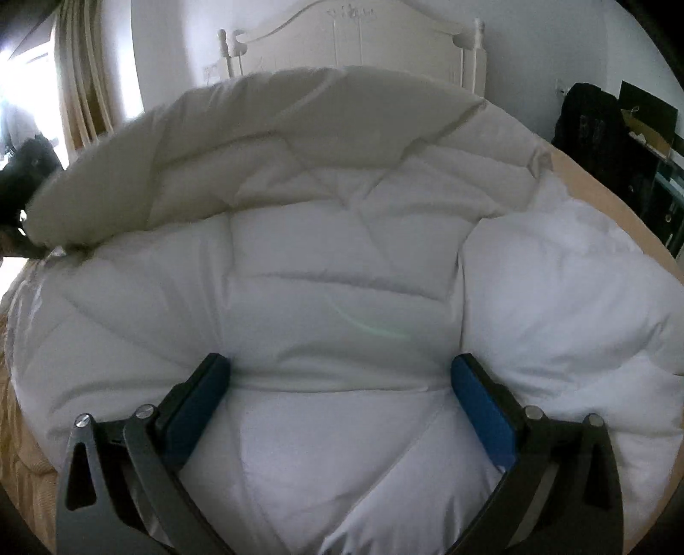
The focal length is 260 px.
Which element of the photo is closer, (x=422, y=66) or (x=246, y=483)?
(x=246, y=483)

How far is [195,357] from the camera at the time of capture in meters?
0.11

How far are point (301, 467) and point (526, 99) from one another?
1.75 meters

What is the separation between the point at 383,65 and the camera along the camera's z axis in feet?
3.06

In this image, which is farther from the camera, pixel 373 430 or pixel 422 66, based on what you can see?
pixel 422 66

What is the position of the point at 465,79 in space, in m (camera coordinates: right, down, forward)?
(0.634, -1.039, 0.930)

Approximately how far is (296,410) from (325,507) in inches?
1.72

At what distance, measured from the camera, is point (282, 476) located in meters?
0.08

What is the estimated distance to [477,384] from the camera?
8.5 centimetres

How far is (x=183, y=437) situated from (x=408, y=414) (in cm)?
8.7

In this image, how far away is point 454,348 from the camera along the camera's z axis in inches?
4.62

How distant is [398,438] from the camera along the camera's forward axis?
9.0 cm

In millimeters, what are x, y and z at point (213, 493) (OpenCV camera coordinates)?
(-49, 80, 68)

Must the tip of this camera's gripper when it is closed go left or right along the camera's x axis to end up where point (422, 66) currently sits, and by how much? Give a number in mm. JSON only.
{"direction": "right", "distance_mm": 395}

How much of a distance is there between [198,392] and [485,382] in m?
0.11

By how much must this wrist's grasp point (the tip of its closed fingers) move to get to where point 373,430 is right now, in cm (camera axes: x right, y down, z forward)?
(1.2, 2.2, -3.6)

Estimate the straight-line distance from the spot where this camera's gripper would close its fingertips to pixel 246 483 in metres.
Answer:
0.08

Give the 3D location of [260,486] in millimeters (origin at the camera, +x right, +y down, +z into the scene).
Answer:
(-30, 76, 74)

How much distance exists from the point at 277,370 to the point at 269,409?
18 mm

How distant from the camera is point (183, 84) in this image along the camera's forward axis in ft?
3.46

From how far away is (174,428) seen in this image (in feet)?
0.20

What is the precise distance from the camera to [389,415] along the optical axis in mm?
98
